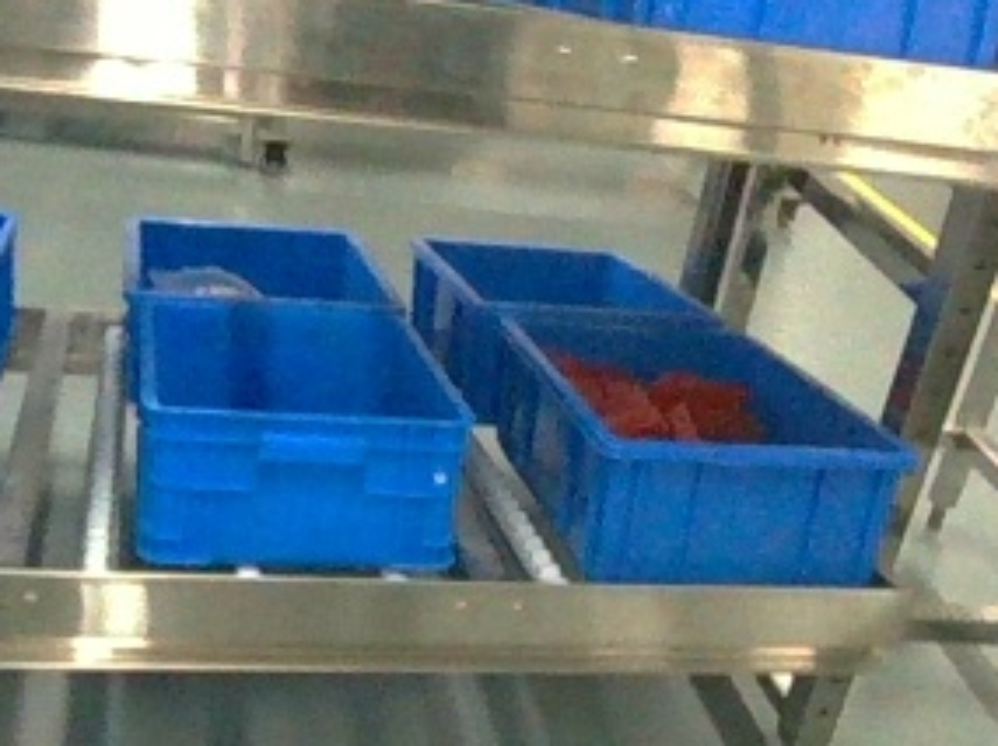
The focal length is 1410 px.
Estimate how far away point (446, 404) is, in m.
1.477
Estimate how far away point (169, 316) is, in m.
1.712
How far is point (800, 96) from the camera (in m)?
1.211
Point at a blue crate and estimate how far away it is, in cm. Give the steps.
Position in the image: (285, 471)
Edges: (143, 432), (468, 438)
Size in the image = √((468 - 143)² + (438 - 432)²) = 325 px
True size ≈ 31.7 cm
Depth = focal length · true size / size in the image = 1410 · 31.7 / 325 = 137.5 cm
